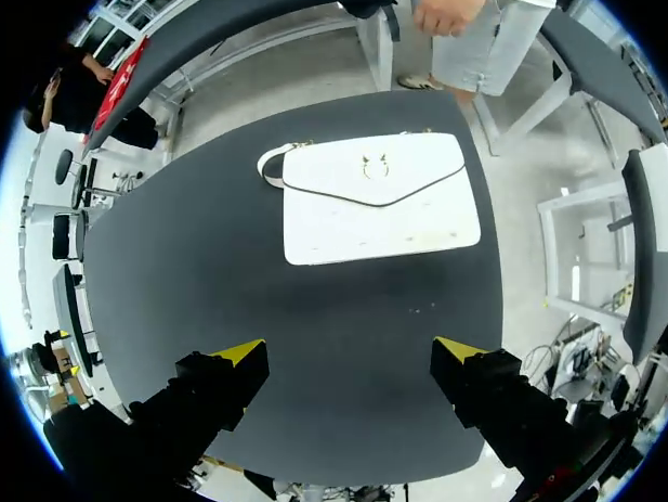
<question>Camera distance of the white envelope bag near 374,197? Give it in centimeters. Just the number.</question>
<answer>20.6</answer>
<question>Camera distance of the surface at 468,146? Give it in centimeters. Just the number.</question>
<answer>24.9</answer>
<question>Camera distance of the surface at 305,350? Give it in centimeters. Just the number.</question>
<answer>28.6</answer>
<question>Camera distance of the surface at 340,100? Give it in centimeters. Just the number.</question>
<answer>28.4</answer>
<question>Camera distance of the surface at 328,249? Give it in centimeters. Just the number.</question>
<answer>21.3</answer>
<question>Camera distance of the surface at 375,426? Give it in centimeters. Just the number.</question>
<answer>26.5</answer>
